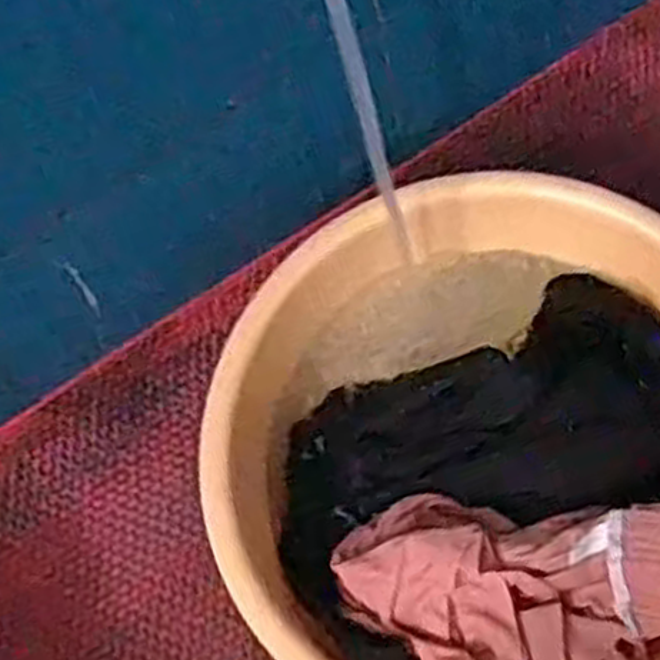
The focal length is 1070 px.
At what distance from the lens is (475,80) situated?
32.98 inches

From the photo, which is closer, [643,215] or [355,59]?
[355,59]

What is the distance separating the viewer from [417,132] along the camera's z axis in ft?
2.72

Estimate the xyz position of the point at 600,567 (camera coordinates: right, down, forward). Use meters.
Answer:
(0.161, 0.142, 0.621)

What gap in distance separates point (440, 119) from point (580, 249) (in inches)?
6.71

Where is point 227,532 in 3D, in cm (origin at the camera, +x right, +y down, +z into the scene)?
(-6.1, 12.4, 66.2)

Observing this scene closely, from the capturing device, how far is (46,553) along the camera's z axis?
2.585 feet

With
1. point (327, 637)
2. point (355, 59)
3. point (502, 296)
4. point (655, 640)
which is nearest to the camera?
point (355, 59)

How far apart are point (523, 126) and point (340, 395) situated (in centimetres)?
27.9

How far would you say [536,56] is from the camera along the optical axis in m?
0.84

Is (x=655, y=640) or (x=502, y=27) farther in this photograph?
(x=502, y=27)

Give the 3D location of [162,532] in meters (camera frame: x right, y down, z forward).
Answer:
(-0.121, 0.147, 0.794)

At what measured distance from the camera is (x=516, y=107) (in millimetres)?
840

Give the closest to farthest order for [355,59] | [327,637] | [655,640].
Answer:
[355,59], [655,640], [327,637]

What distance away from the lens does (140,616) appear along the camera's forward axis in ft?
2.56

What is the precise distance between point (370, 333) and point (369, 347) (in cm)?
1.1

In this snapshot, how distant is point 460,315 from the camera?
0.77 metres

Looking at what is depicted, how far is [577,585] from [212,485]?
232 mm

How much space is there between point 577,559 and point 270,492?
209 millimetres

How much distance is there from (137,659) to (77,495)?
0.412ft

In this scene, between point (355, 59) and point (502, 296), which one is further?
point (502, 296)

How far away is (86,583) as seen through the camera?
0.79 m

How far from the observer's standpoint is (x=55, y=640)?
773 mm
